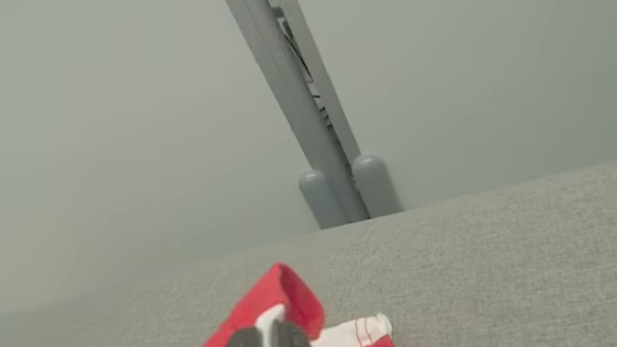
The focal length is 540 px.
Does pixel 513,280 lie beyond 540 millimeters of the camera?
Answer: No.
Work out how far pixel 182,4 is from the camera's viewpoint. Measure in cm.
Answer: 60.2 centimeters.
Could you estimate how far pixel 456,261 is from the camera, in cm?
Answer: 29.5 centimeters.
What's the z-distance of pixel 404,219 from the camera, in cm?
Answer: 36.1 centimeters.
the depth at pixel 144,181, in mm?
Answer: 740 millimeters.
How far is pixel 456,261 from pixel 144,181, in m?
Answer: 0.540 meters.
